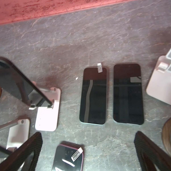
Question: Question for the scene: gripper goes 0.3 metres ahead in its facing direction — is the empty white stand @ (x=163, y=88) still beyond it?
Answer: No

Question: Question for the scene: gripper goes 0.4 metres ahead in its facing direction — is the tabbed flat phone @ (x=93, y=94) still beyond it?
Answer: No

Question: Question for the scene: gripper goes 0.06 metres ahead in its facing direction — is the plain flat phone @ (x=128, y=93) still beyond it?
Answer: Yes

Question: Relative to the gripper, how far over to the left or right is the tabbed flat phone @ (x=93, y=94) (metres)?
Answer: 0.020 metres right, roughly.

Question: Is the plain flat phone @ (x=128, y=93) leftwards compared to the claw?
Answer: No

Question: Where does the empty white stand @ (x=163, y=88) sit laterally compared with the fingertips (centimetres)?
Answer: 18.4 centimetres right, roughly.

